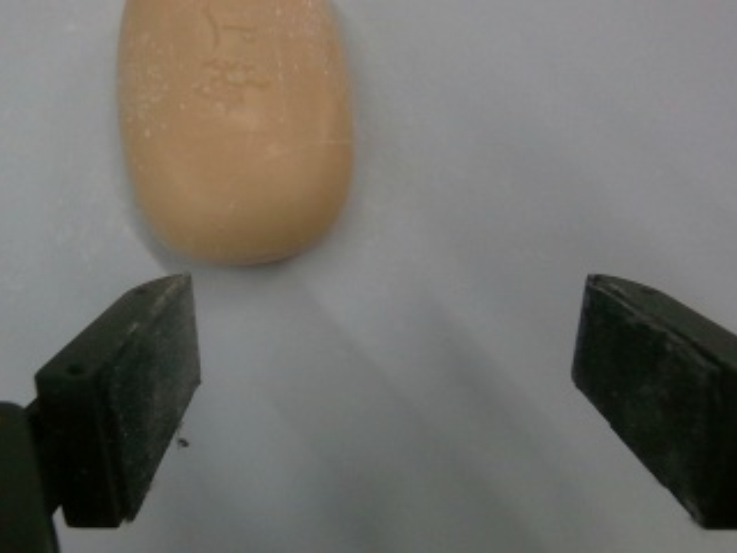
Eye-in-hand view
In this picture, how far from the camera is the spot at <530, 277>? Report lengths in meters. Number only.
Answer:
0.138
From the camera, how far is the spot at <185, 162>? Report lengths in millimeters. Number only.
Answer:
110
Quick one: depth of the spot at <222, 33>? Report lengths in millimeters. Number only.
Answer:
115
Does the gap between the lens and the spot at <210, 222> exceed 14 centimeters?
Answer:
no
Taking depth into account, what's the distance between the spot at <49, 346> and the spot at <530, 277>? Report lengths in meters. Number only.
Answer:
0.125
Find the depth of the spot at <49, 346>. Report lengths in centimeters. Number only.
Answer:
11.8
